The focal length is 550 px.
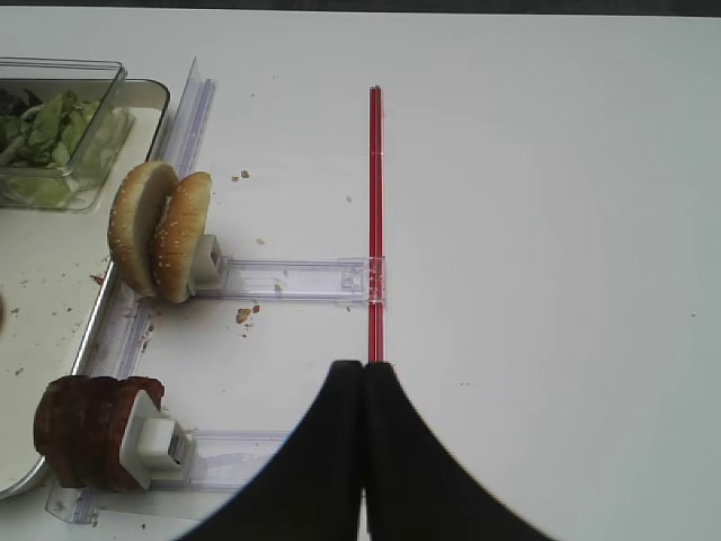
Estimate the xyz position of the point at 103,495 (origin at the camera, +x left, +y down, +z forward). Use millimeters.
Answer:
(147, 137, 314)

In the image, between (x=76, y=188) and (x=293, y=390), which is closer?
(x=293, y=390)

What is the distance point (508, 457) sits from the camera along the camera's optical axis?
1.083 feet

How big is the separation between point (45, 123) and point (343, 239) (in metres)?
0.261

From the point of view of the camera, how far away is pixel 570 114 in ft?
1.721

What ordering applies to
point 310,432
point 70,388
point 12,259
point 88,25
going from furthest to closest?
point 88,25 > point 12,259 > point 70,388 > point 310,432

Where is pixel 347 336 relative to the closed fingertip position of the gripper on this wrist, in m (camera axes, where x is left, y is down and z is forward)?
(0.011, 0.032, 0.254)

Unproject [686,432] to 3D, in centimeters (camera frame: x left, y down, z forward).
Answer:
(-20.1, 11.1, 34.5)

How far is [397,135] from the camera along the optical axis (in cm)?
50.1

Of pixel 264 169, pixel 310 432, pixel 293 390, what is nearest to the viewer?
pixel 310 432

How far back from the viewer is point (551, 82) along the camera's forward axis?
553 millimetres

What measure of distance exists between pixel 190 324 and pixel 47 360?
9.1 cm

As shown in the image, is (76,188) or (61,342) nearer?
(61,342)

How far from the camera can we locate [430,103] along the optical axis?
52.9 centimetres

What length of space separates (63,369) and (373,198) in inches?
9.96

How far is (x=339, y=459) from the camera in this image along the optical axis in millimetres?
79

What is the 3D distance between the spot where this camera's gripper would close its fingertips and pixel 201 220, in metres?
0.245

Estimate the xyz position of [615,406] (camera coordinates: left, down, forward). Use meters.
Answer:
(-0.160, 0.097, 0.353)

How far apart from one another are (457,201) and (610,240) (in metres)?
0.122

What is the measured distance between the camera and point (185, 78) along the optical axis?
21.48 inches

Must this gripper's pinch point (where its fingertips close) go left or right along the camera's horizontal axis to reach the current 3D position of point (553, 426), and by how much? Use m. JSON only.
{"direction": "right", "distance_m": 0.118}

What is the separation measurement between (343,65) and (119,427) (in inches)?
16.22

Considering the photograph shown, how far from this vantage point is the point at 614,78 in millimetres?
561

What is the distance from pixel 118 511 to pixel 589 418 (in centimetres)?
28.4

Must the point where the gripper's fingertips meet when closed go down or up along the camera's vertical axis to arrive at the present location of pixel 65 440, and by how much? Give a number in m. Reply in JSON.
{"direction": "down", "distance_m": 0.066}

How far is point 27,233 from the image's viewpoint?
42.4 centimetres

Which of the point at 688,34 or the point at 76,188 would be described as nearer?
the point at 76,188
